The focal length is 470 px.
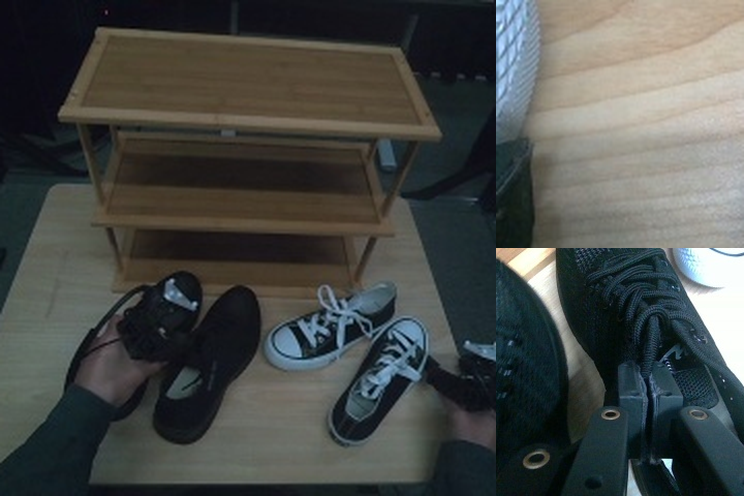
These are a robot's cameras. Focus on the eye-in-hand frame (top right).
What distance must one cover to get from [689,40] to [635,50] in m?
0.016

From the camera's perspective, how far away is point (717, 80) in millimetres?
129

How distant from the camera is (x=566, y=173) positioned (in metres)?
0.114

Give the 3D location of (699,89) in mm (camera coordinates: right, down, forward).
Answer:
(22, -9, 127)

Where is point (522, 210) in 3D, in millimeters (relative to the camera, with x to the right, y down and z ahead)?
(-17, 15, 83)

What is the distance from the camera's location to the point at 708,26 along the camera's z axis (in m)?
0.140

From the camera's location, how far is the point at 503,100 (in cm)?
9.4

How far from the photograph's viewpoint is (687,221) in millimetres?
107

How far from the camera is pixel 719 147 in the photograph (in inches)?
4.62

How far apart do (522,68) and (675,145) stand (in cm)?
4.2

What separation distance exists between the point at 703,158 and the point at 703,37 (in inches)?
1.56

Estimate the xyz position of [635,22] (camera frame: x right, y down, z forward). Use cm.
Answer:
(0.5, -3.0, 14.1)

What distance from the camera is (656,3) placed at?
0.477ft

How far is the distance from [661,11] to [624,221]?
6.7 centimetres

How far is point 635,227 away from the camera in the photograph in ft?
0.349

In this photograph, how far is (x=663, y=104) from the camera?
125mm
